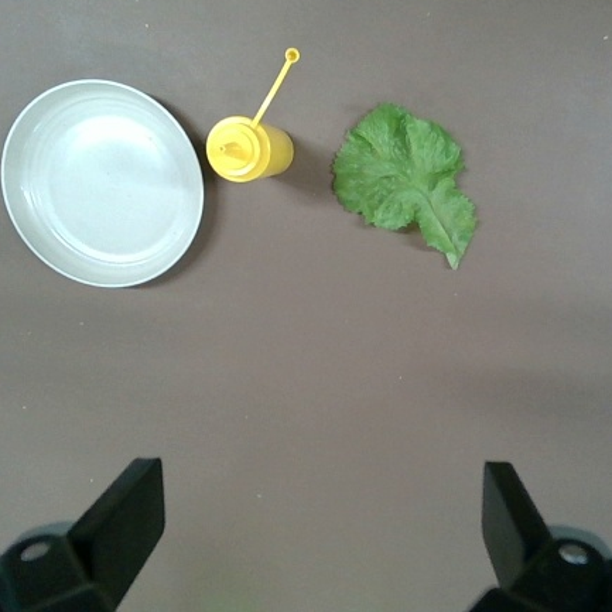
Prompt: From the tips of the fingers, how far forward along the approach axis is the green lettuce leaf in m? Digits only.
Response: 0.37

Prompt: Fingertips to the yellow squeeze bottle, what's the distance in m? Digits only.
Response: 0.28

Prompt: how far to strafe and how far to raise or lower to aim at the green lettuce leaf
Use m. Digits only. Count left and down as positive.
Response: [-0.05, -0.11]

